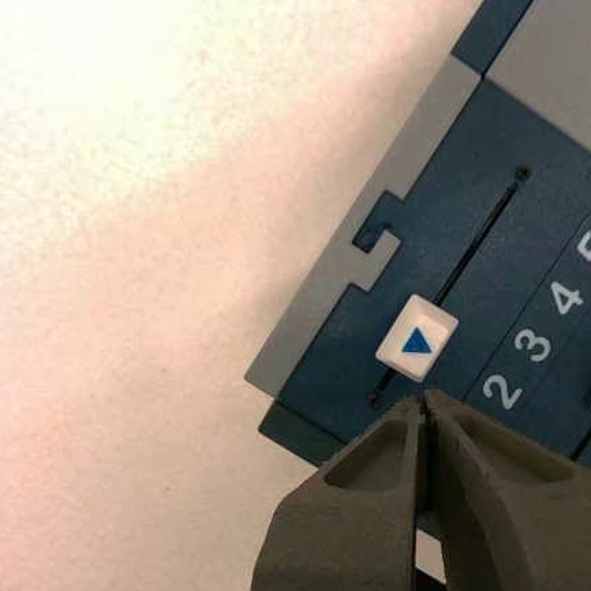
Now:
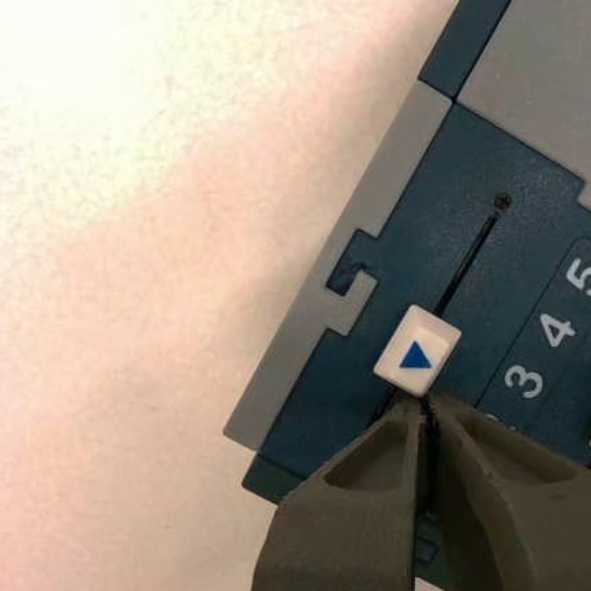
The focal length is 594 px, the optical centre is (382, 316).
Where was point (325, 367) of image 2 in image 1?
[346, 320]
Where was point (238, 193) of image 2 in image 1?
[260, 166]
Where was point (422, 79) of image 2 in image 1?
[454, 55]
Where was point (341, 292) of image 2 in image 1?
[366, 250]
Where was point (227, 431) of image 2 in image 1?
[248, 377]
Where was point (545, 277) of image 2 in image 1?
[557, 248]
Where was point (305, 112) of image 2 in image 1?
[330, 93]
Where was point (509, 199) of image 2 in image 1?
[529, 172]
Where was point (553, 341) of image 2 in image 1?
[562, 309]
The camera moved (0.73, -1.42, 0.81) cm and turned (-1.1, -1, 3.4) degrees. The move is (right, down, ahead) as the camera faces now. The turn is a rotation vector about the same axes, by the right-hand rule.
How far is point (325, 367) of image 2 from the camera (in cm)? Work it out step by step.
In image 1: (346, 320)
Lens distortion: small
Corrected for the turn = (346, 320) rotated by (1.1, 1, -3.4) degrees = (356, 310)
Disparity in y = 310 - 367 = -57 px
Pixels from centre = 310 - 316 = -6 px
Depth = (focal length * move down - pixels from centre * move ahead) / disparity = (594 * (-1.42) - (-6) * 0.81) / (-57) = (-843.48 - (-4.86)) / (-57) = -838.62 / (-57) = 14.7 cm
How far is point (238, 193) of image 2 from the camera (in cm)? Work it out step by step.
In image 1: (260, 166)
Lens distortion: small
Corrected for the turn = (260, 166) rotated by (1.1, 1, -3.4) degrees = (261, 162)
Disparity in y = 162 - 193 = -31 px
Pixels from centre = 162 - 316 = -154 px
Depth = (focal length * move down - pixels from centre * move ahead) / disparity = (594 * (-1.42) - (-154) * 0.81) / (-31) = (-843.48 - (-124.74)) / (-31) = -718.74 / (-31) = 23.2 cm
